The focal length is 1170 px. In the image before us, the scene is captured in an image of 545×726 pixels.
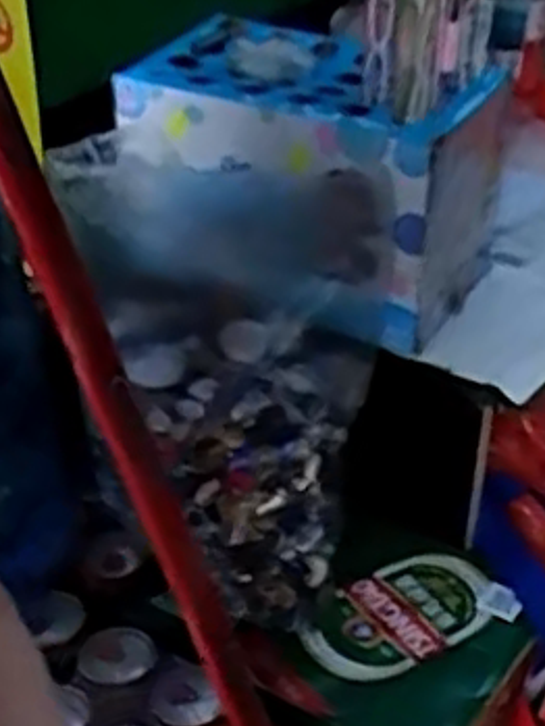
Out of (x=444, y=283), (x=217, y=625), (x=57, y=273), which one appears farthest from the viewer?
(x=444, y=283)

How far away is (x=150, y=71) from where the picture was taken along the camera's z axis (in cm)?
81.5

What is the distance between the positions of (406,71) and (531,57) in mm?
375

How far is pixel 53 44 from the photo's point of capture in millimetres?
855

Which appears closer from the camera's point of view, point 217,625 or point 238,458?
point 217,625

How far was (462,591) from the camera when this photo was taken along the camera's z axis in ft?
2.79

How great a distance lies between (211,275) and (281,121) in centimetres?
12.1

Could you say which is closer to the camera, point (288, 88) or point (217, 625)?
point (217, 625)

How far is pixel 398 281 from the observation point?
778 mm

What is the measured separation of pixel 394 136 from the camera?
0.74 meters

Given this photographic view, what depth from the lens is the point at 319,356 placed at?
79.7cm

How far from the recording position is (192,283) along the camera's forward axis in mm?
836

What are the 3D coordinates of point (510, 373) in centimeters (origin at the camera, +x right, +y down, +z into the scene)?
(15.7, 0.8, 77.9)

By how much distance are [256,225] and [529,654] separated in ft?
1.14

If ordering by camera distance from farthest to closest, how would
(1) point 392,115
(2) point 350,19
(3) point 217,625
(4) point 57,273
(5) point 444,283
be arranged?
(2) point 350,19
(5) point 444,283
(1) point 392,115
(3) point 217,625
(4) point 57,273

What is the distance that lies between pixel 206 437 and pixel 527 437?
336 mm

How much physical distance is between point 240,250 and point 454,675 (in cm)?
32.7

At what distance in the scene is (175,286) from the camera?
834 millimetres

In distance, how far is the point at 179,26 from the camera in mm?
884

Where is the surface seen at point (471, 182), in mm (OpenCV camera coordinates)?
(137, -123, 828)

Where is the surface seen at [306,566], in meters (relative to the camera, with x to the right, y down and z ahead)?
(0.024, 0.144, 0.819)

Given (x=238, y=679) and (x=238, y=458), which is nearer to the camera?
(x=238, y=679)

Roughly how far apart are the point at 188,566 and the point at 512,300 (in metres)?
0.41
